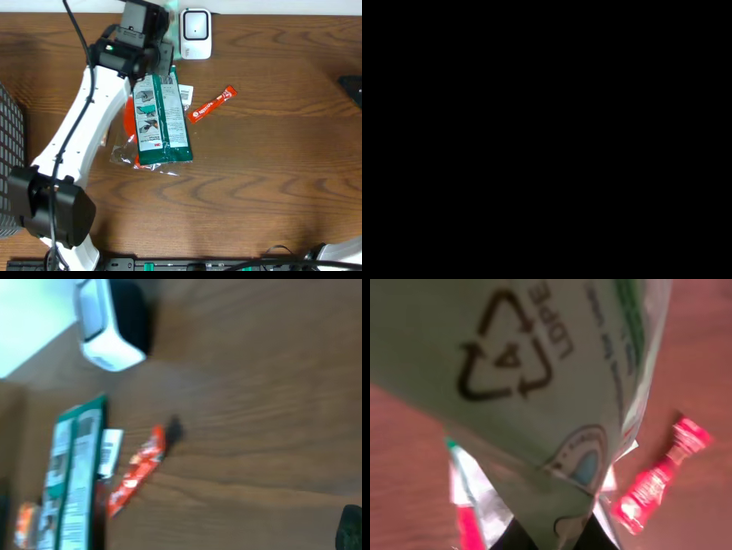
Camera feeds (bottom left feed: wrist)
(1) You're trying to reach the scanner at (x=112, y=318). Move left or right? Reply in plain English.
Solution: With respect to the fingers, the scanner at (x=112, y=318) is located on the left.
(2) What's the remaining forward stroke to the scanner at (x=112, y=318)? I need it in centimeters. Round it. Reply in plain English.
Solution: The forward offset of the scanner at (x=112, y=318) from the gripper's fingertips along the gripper's pointing direction is 39 centimetres.
